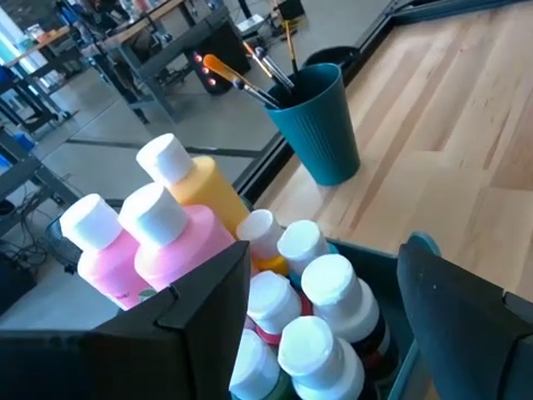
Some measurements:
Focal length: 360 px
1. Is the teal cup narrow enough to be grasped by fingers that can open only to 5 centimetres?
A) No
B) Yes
A)
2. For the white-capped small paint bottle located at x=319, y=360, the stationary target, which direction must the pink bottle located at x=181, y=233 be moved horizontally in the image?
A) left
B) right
B)
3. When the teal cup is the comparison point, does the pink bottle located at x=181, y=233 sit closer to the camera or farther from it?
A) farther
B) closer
B)
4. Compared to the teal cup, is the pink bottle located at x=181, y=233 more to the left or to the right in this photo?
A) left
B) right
A)
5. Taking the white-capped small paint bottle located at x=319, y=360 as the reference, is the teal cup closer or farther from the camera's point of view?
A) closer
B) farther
B)
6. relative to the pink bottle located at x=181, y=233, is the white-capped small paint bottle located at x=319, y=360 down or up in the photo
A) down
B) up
A)
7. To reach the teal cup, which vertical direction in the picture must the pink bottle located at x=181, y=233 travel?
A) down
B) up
B)
